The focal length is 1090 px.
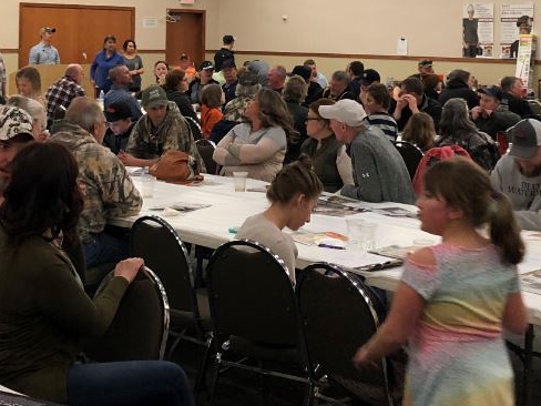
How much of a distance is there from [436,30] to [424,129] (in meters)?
9.46

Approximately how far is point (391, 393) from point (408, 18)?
1384 cm

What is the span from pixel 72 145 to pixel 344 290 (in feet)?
7.13

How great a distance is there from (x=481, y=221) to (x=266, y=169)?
447 cm

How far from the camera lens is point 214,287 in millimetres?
4271

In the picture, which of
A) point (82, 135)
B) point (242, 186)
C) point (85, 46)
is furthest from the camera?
point (85, 46)

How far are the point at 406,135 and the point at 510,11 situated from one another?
28.6ft

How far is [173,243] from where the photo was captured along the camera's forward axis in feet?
14.7

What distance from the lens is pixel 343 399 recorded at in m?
4.19

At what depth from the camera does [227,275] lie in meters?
4.18

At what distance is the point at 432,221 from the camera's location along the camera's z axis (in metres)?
2.80

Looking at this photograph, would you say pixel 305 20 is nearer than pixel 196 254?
No

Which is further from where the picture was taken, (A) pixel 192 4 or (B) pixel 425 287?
(A) pixel 192 4

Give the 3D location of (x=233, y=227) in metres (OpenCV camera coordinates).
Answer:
(-0.18, 0.12, 5.14)

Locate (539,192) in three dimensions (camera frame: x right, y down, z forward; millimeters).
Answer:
(1288, -51, 5229)

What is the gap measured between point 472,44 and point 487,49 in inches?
10.7

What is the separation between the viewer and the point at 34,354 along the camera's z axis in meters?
3.12

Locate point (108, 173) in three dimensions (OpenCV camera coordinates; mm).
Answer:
(-786, -142, 5262)

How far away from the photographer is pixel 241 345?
14.2 ft

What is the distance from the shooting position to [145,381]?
314 centimetres

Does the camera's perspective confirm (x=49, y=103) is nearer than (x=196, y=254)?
No

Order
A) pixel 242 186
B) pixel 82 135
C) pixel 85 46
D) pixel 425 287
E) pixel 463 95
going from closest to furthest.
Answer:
pixel 425 287
pixel 82 135
pixel 242 186
pixel 463 95
pixel 85 46

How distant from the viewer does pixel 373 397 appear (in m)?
3.77
